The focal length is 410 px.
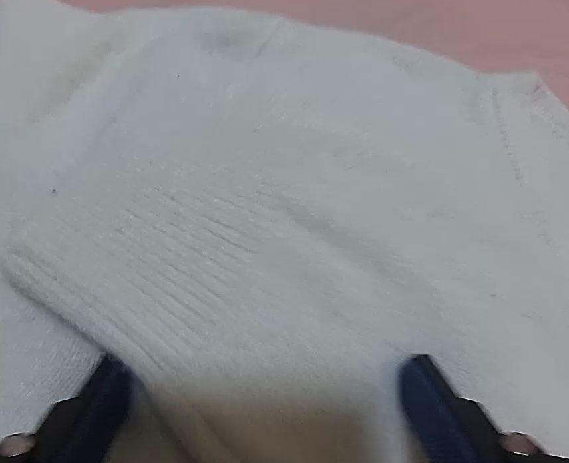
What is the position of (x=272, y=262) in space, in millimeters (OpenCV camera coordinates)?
(-3, 8, 111)

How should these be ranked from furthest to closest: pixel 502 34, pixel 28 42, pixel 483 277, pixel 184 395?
pixel 502 34
pixel 28 42
pixel 483 277
pixel 184 395

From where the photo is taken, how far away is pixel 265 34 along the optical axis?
160 millimetres

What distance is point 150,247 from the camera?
0.106m

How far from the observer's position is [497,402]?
9.6 cm

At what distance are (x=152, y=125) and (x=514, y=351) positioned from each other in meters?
0.133

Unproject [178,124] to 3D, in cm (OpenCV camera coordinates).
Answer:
(-3.4, -3.5, 12.7)

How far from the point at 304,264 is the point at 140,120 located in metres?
0.073

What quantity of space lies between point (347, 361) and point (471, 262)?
0.052 meters

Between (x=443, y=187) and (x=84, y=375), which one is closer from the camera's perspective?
(x=84, y=375)

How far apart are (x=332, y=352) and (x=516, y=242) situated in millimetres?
76

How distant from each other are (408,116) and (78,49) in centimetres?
14.1

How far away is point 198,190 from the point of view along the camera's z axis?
0.385 feet

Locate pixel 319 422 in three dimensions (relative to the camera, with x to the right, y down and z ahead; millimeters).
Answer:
(9, 46, 92)

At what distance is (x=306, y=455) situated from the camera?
0.088 m

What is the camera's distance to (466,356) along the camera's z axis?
10.3 centimetres

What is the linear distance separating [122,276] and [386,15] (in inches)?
8.06

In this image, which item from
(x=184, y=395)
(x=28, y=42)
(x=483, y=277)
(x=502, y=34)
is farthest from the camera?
(x=502, y=34)

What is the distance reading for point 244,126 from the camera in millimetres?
133

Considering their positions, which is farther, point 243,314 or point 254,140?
point 254,140

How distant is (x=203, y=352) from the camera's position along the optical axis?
0.096m

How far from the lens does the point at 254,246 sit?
0.368 ft

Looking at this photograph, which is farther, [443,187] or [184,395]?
[443,187]
